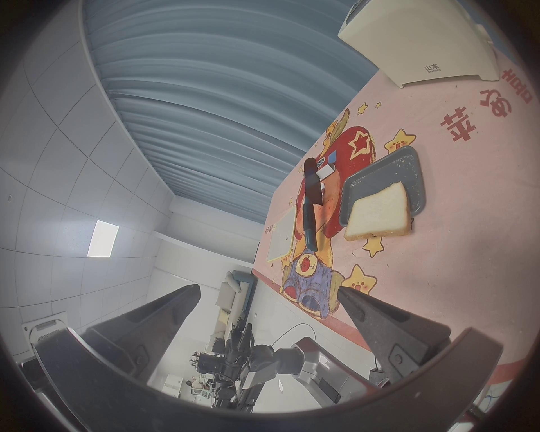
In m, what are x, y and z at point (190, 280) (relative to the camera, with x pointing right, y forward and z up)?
(-2.098, 3.345, -1.703)

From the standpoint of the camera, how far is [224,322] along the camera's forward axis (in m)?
3.24

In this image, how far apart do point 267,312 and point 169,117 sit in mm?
3117

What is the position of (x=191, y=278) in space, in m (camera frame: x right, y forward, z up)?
(-2.068, 3.362, -1.658)

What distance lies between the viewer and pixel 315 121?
921mm

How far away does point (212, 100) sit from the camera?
886 mm

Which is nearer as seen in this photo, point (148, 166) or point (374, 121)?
point (374, 121)

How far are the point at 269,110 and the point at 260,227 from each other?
128.46 inches

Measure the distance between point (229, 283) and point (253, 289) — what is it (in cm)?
60.4

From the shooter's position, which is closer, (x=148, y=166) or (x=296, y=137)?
(x=296, y=137)

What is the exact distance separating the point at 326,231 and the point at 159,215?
3.96 m

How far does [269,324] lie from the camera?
2097mm

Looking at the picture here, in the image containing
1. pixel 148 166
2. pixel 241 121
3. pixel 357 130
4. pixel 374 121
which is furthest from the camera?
pixel 148 166

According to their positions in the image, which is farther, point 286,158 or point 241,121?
point 286,158

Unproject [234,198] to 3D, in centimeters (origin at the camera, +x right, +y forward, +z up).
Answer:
(-68.4, 270.7, 33.1)

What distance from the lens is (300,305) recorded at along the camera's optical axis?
11.89 inches

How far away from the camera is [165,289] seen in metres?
3.15

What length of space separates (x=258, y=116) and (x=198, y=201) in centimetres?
311.7

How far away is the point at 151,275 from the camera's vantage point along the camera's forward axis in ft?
10.31

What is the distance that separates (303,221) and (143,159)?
9.530 feet

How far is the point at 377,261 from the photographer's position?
170 millimetres

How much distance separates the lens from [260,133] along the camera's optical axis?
1.14 meters

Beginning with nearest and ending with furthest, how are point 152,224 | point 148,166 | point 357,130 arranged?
1. point 357,130
2. point 148,166
3. point 152,224
